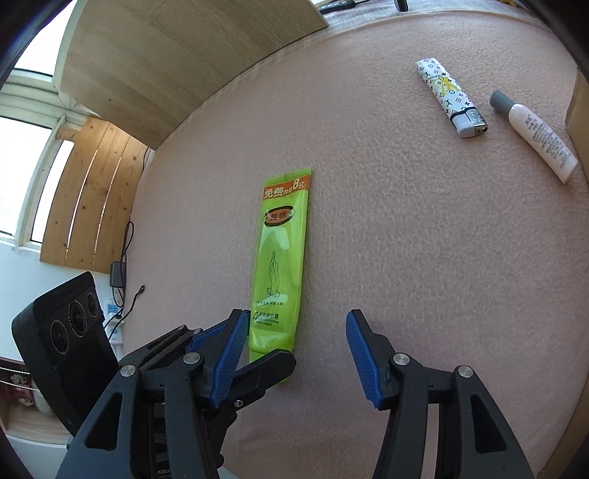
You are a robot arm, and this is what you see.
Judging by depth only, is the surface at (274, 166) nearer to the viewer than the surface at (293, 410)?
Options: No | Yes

No

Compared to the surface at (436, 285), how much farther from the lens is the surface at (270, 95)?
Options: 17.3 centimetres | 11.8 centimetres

11.8 centimetres

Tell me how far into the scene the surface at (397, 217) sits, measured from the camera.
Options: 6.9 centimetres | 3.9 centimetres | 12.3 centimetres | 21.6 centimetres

12.3 centimetres

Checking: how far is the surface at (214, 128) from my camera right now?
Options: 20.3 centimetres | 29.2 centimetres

29.2 centimetres

